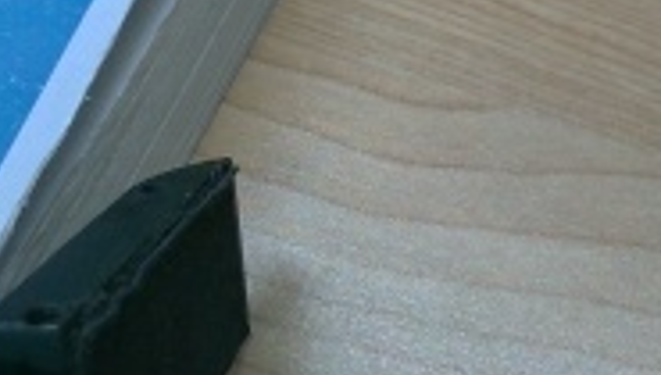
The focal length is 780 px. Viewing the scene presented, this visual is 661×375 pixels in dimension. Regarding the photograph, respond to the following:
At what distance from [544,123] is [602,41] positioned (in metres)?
0.018

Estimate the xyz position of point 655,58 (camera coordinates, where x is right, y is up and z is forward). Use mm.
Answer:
(50, 20, 113)

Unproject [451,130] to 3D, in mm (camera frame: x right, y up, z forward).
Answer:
(18, 8, 114)

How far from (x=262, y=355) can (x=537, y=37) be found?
0.205 feet

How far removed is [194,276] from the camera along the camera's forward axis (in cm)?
8.1

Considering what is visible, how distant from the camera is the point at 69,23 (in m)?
0.103

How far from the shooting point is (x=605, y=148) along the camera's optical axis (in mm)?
108

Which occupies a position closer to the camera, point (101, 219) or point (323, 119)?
point (101, 219)

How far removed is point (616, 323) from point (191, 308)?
5.3 cm

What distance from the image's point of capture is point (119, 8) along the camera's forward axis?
0.102 metres

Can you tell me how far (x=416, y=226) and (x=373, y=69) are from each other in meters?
0.027

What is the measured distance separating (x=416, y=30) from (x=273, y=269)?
0.044 meters

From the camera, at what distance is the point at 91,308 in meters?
0.067

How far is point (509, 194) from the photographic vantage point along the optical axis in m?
0.108

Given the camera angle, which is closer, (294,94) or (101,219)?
(101,219)

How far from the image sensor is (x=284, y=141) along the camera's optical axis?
4.65 inches

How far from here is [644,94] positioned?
0.111m

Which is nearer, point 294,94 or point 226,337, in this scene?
point 226,337

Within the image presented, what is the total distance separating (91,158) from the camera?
0.099m

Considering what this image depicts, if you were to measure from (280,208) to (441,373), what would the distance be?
3.3 cm

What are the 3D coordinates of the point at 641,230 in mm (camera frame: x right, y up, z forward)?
(43, -6, 102)
